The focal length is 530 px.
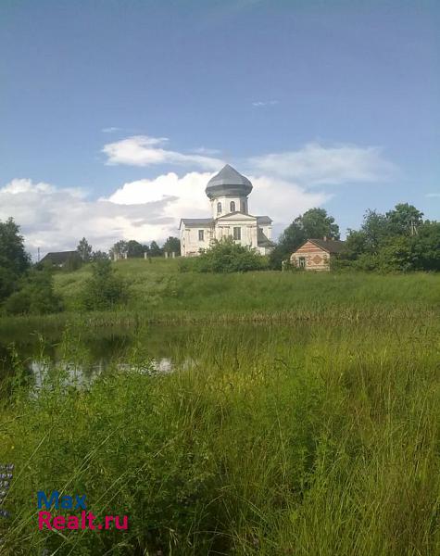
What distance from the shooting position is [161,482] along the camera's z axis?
2.21m

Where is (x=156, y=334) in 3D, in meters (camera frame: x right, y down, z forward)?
(-2.13, 1.87, 17.80)

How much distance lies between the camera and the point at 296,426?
10.3ft

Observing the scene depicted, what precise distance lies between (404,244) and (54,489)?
128ft

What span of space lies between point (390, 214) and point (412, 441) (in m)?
46.8

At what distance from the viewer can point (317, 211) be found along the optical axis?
199 feet

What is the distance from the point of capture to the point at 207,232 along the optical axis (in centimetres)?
5609

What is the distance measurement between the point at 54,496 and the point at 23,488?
0.60 feet

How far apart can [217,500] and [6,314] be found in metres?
26.1

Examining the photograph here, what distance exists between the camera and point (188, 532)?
2236 millimetres

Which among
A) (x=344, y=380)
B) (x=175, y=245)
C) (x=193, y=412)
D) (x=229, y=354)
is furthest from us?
(x=175, y=245)

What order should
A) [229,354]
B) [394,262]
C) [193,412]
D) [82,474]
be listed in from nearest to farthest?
[82,474] < [193,412] < [229,354] < [394,262]

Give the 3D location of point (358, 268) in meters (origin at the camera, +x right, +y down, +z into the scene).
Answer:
(9.84, -0.69, 37.75)

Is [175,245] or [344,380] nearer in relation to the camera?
[344,380]

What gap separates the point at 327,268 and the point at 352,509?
39.2 meters

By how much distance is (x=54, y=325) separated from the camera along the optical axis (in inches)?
943

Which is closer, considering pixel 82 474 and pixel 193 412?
pixel 82 474

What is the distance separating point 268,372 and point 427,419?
1567 millimetres

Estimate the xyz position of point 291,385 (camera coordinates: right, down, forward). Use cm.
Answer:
(50, 75, 370)

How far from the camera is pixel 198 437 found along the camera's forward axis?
3.03m

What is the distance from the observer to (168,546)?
2258 mm

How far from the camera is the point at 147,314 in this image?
80.4 ft

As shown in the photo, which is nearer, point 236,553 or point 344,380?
point 236,553
